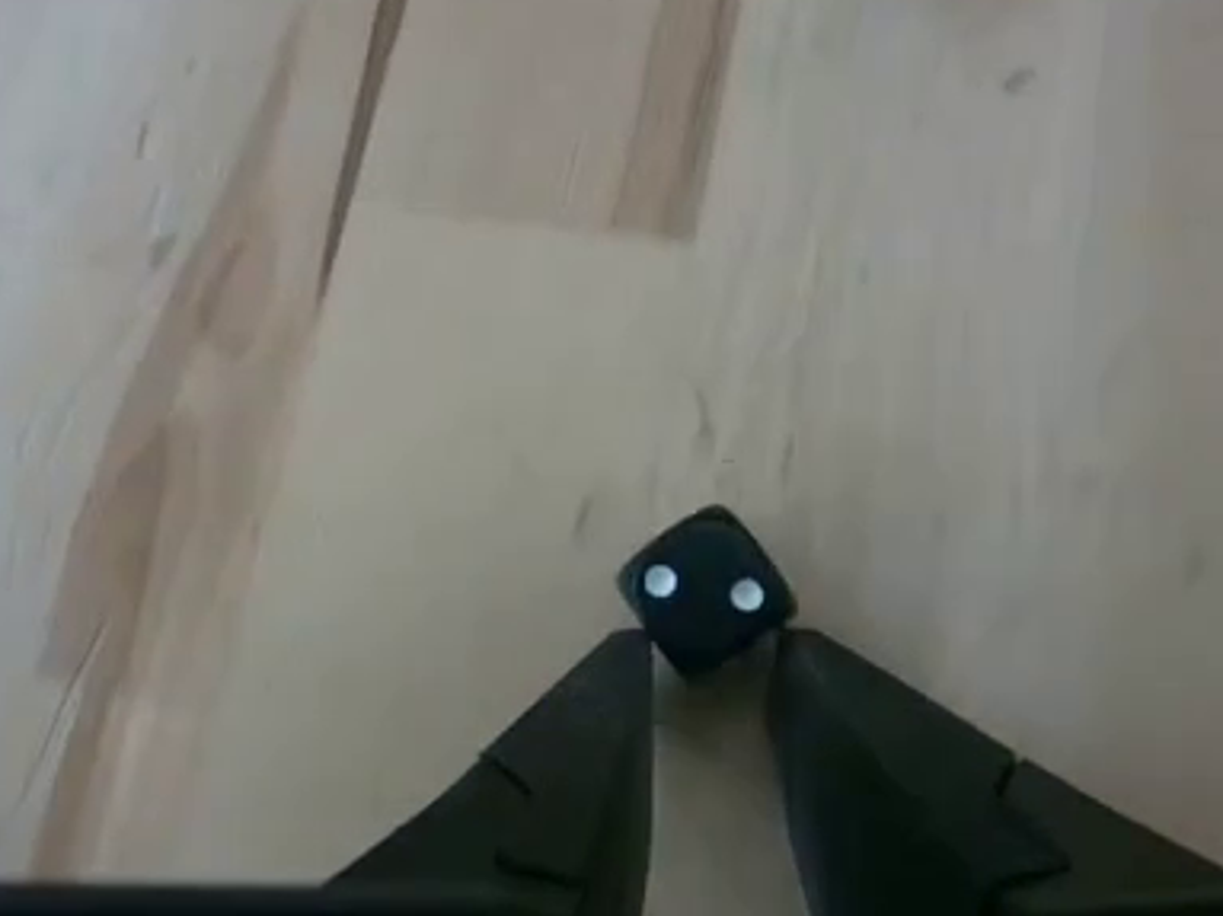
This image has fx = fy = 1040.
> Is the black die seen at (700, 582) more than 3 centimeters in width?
no
